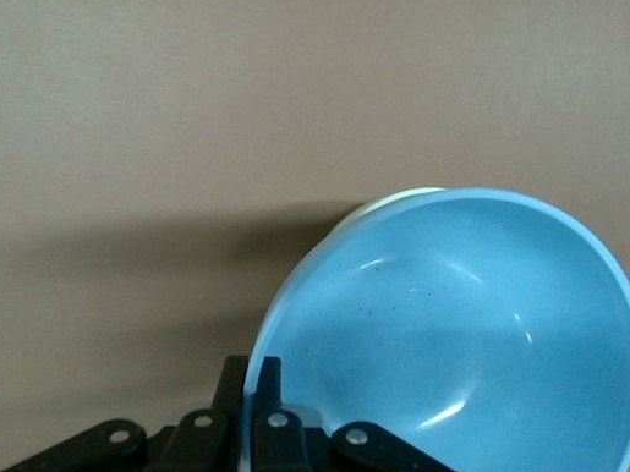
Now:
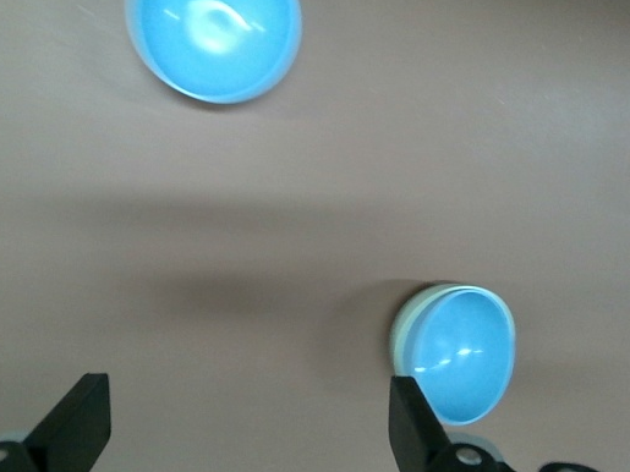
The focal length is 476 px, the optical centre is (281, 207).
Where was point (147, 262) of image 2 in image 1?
out of view
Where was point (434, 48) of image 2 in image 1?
out of view
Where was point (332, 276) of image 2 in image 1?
[190, 209]
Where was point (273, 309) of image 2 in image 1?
[87, 279]
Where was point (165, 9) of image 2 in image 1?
out of view
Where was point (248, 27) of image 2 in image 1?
out of view
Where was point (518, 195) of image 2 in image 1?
[500, 42]
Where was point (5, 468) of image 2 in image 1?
on the gripper
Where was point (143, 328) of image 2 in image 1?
out of view
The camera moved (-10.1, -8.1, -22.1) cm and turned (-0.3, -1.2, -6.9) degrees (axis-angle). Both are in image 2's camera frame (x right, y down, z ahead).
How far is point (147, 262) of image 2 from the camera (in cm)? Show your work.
Same point in image 1: out of view, so can't triangulate
Estimated depth ≈ 45.8 cm
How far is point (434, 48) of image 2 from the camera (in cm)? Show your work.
Same point in image 1: out of view, so can't triangulate
Estimated depth ≈ 48.6 cm
